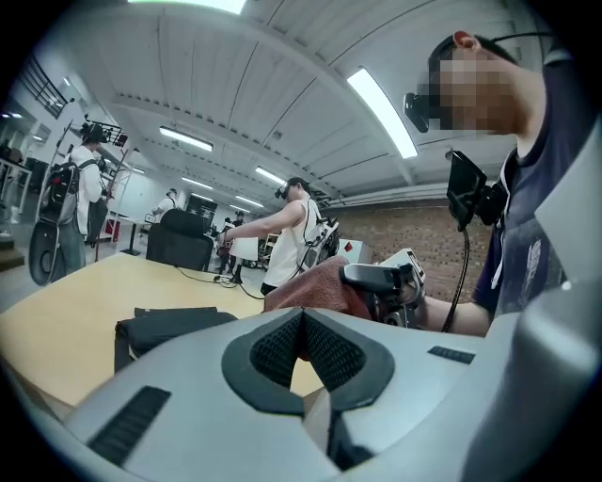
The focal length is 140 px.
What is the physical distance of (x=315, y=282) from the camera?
0.157 metres

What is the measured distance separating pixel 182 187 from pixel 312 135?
5.250 m

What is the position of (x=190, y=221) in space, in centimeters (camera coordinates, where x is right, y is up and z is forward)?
(-84.0, 13.3, 91.7)

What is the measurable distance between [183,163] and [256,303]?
5.335 m

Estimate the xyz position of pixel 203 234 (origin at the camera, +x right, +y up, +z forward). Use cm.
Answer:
(-74.8, 3.3, 96.8)

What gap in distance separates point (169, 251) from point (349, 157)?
2.857 metres

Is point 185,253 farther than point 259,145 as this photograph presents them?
No

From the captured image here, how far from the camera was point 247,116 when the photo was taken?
178.8 cm

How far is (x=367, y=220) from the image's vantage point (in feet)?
10.160

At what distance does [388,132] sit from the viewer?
47.11 inches

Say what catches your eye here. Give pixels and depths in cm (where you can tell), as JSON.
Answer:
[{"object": "cloth", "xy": [315, 288], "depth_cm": 15.3}, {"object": "backpack", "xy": [165, 325]}]

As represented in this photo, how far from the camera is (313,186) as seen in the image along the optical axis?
11.546 ft

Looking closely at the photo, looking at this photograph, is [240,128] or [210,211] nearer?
[240,128]

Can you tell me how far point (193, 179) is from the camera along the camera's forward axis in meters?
4.270

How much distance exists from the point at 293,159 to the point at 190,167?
3776mm

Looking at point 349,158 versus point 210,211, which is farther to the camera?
point 210,211

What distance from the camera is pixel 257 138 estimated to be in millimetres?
2341

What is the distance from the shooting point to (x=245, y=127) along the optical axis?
6.757 ft
